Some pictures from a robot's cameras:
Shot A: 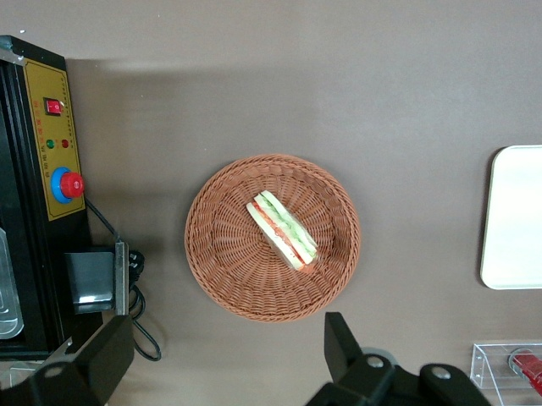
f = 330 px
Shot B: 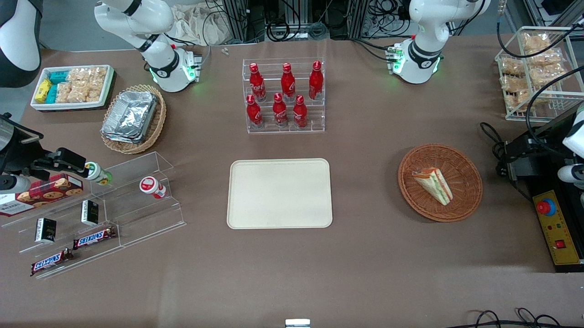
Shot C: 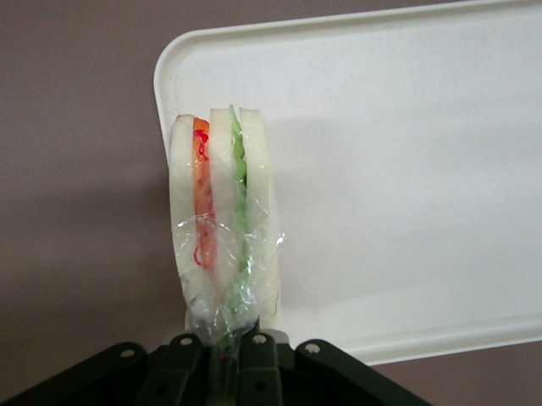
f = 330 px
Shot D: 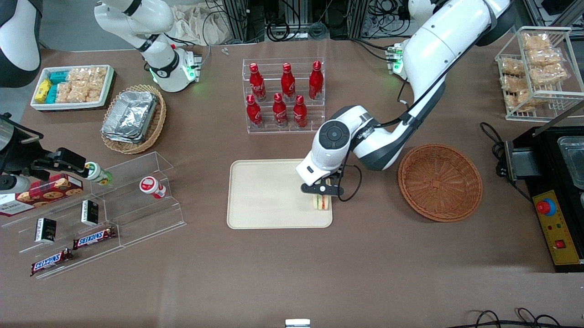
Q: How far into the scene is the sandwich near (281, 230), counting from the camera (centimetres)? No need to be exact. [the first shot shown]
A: About 50cm
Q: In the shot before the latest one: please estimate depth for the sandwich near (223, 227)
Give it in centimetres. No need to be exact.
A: About 13cm
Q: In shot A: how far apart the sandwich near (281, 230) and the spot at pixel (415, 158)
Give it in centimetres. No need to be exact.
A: About 27cm
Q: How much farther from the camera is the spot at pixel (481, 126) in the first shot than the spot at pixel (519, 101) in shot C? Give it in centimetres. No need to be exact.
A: 31cm
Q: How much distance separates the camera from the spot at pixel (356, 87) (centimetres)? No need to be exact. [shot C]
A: About 24cm
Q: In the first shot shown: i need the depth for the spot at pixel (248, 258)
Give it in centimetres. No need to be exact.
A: About 60cm
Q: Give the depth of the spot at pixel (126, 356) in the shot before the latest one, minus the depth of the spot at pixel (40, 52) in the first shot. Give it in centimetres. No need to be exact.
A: -37cm
